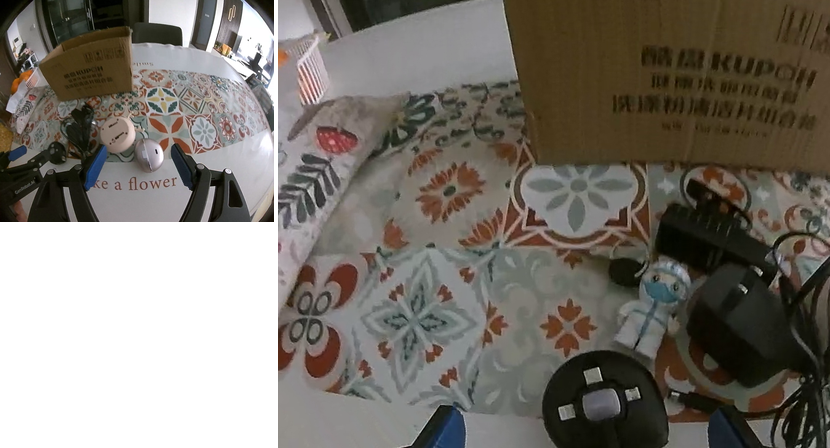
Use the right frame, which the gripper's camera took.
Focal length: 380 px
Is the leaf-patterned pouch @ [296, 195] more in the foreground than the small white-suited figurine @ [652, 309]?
No.

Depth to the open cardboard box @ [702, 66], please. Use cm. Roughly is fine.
19 cm.

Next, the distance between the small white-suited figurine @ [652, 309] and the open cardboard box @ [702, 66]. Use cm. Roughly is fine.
14 cm.

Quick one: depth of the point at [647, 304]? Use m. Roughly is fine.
0.18 m.

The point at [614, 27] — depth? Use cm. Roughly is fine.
17 cm.

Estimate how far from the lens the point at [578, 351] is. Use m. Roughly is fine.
0.19 m.

